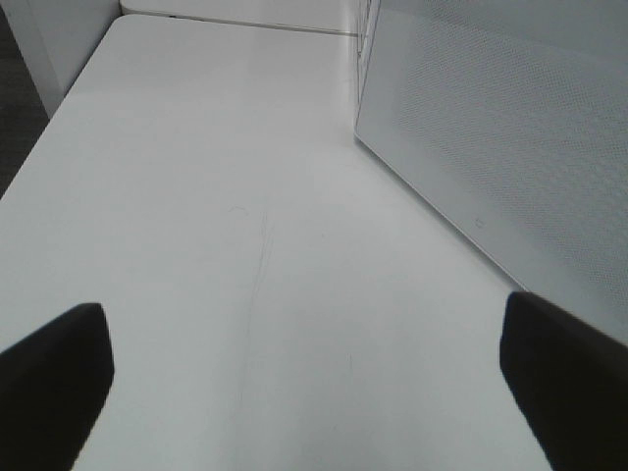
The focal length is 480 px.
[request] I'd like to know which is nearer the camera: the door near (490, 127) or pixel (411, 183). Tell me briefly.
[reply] The door near (490, 127) is in front.
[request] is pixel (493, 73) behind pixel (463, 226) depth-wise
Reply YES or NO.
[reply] NO
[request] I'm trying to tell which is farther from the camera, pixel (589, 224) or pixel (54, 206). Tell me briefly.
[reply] I'd go with pixel (54, 206).
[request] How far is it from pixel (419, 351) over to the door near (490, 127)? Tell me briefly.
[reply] It comes to 186 mm.
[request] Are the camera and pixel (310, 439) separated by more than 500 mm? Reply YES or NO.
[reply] NO
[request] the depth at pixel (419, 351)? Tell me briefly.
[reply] Close to 385 mm.
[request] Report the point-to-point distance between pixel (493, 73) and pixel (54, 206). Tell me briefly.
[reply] Estimated: 400 mm.
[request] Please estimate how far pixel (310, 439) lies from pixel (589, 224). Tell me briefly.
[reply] They're about 244 mm apart.
